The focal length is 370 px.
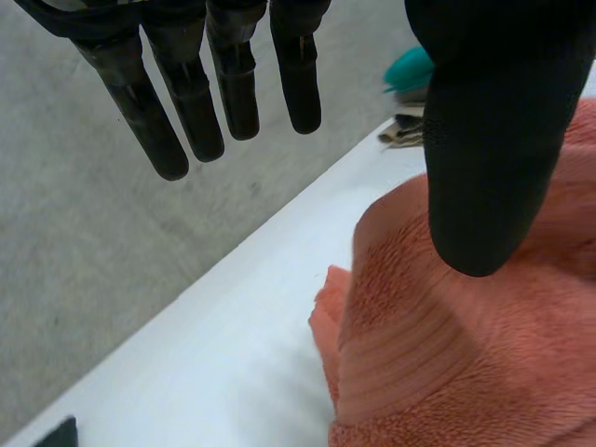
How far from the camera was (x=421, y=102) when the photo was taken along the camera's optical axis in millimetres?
602

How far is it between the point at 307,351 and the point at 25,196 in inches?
20.43

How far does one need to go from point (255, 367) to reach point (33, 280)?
1.436ft

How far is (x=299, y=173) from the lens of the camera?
0.826 metres

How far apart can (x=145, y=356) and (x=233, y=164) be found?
393 mm

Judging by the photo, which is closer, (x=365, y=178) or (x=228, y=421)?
(x=228, y=421)

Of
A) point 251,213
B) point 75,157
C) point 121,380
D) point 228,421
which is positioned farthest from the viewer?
point 251,213

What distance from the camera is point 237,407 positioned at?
31.3 centimetres

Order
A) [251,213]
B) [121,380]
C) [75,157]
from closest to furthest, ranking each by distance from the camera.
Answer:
1. [121,380]
2. [75,157]
3. [251,213]

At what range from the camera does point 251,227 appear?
0.764m

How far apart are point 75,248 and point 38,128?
0.197 metres

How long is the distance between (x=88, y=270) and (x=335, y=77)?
0.676 meters

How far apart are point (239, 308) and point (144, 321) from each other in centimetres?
27.5

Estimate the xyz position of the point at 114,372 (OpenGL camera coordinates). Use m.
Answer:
(-0.274, -0.217, -0.537)

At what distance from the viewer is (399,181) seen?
539 millimetres

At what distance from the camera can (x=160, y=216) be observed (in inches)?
26.35

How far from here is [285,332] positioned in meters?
0.369

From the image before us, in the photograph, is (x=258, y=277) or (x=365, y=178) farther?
(x=365, y=178)

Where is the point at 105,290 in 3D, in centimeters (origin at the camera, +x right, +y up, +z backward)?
(-33.0, -10.9, -62.1)

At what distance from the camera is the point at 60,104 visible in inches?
23.13

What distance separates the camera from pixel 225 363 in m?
0.383

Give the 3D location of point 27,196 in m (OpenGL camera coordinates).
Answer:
(-0.423, 0.046, -0.565)

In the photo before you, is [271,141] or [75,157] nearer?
[75,157]
